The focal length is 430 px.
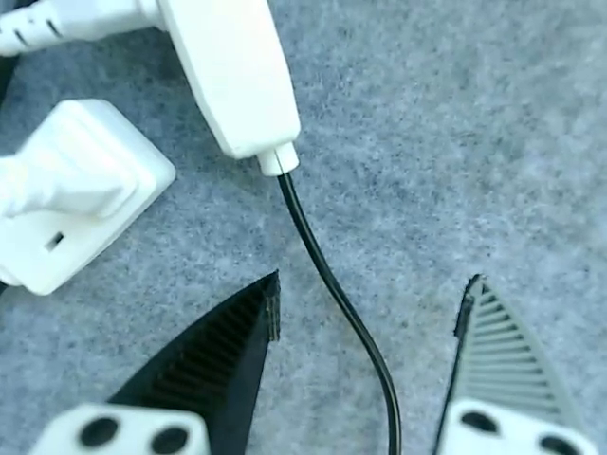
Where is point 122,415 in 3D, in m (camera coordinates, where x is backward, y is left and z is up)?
(-0.075, 0.031, -0.032)

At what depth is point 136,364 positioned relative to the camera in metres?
0.14

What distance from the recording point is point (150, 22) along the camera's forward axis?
97 millimetres

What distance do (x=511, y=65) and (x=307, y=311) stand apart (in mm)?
91

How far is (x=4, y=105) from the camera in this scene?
0.389 ft

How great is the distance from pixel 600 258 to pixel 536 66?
2.37 inches

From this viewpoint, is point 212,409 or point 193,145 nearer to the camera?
point 212,409

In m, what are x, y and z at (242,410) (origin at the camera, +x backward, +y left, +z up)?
(-0.095, 0.013, -0.040)

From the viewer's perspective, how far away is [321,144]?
4.80 inches

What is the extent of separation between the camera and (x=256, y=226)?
5.01 inches

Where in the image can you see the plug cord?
[335, 292]

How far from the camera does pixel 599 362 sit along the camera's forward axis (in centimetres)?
13.7

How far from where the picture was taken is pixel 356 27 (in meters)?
0.12

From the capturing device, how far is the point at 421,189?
0.408ft

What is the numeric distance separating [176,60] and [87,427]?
9.1cm

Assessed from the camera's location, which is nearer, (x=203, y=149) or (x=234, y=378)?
(x=234, y=378)

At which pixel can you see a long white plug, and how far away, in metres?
(232,77), 0.092 metres

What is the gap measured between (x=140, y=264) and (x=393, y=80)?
91 millimetres

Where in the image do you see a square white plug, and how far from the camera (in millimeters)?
[77,189], 89 millimeters

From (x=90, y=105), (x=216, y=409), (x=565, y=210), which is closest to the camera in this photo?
(x=216, y=409)
